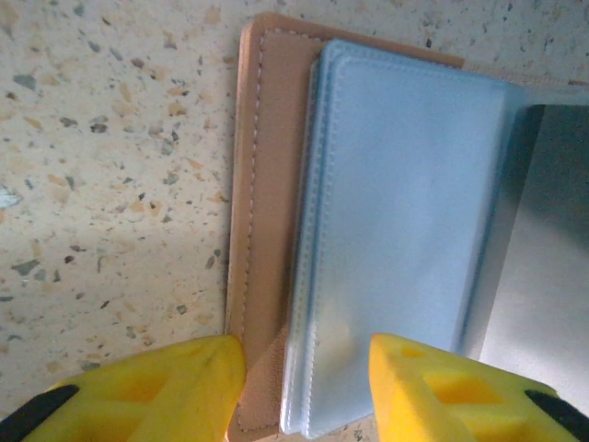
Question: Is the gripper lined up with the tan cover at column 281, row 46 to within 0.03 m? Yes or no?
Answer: no

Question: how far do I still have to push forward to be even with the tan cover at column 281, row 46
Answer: roughly 0.014 m

